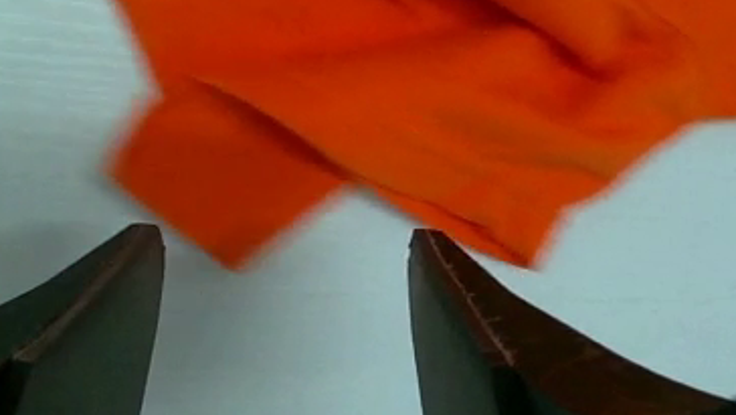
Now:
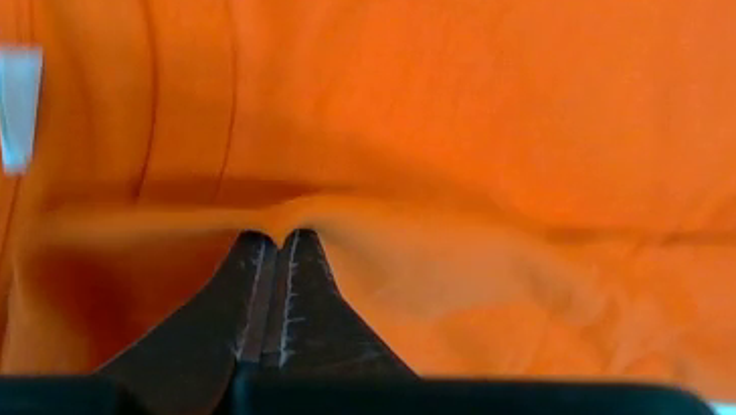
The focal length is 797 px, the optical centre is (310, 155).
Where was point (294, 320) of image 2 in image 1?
on the gripper
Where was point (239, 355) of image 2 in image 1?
on the gripper
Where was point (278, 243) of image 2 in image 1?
on the gripper
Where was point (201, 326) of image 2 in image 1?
on the gripper
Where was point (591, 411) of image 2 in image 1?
on the gripper
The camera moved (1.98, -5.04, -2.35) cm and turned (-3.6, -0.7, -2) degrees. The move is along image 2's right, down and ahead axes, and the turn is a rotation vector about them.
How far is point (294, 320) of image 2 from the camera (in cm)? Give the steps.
Same point in image 1: it moves with the camera, so can't triangulate
Depth by eye ≈ 9.6 cm
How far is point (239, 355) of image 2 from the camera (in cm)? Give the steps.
Same point in image 1: it moves with the camera, so can't triangulate
Depth by eye ≈ 8.6 cm
